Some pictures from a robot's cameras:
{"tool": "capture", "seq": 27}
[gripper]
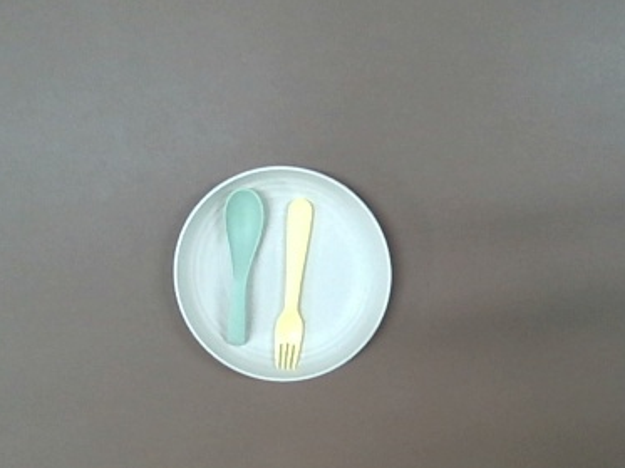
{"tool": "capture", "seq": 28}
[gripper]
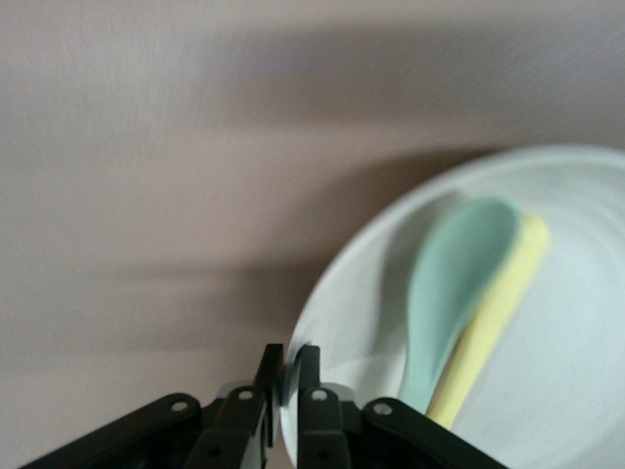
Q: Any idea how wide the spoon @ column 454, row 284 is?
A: 3.2 cm
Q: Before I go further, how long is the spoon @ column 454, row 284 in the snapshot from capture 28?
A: 8.5 cm
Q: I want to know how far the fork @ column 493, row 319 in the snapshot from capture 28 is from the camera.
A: 17.2 cm
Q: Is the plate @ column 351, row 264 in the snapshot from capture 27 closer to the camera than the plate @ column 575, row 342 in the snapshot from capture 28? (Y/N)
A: N
